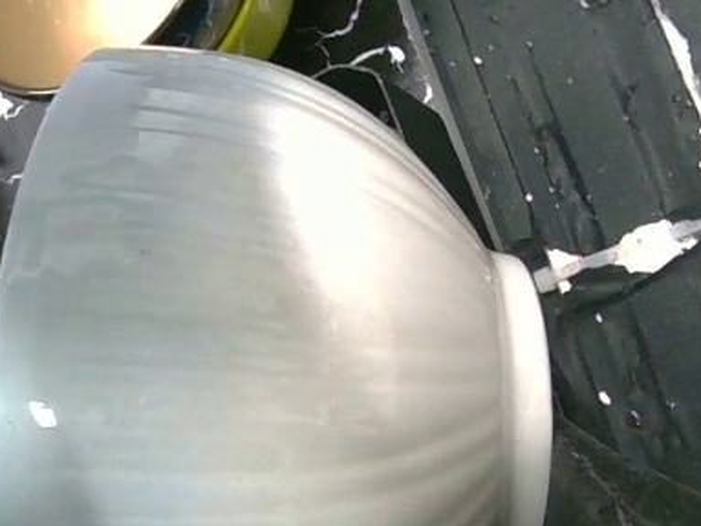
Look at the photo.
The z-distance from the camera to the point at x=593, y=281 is 26 centimetres.
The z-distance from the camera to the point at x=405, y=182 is 10 centimetres.
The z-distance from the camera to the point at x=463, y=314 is 10 centimetres.
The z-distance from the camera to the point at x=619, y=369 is 26 centimetres.
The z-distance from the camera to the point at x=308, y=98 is 10 centimetres.
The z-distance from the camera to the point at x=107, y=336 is 8 centimetres.
